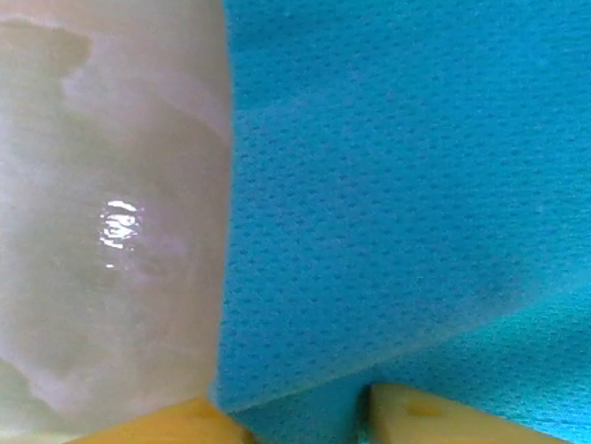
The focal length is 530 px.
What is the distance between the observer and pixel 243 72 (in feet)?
0.217

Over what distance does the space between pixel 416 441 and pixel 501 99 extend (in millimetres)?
45

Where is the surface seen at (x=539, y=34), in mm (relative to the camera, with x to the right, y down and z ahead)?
(30, -23, 64)

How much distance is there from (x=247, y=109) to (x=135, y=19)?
0.062ft

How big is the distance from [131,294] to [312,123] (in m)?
0.041

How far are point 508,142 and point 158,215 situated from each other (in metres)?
0.049

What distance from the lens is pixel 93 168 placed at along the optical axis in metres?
0.076

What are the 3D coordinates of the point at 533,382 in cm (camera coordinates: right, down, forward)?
(3.8, 2.6, 8.3)

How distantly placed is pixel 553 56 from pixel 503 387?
0.051 metres

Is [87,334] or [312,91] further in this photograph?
[87,334]

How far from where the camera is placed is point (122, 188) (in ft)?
0.253

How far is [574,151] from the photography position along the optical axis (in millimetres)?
65

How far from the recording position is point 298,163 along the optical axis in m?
0.065

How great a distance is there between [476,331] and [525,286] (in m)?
0.014

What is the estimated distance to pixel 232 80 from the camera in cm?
6.6

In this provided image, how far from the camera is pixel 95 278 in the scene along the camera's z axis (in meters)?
0.083

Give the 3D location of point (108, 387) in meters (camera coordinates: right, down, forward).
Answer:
(-0.032, 0.028, 0.091)

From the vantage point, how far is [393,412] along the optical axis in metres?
0.078

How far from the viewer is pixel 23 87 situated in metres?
0.071

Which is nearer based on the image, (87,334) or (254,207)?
(254,207)
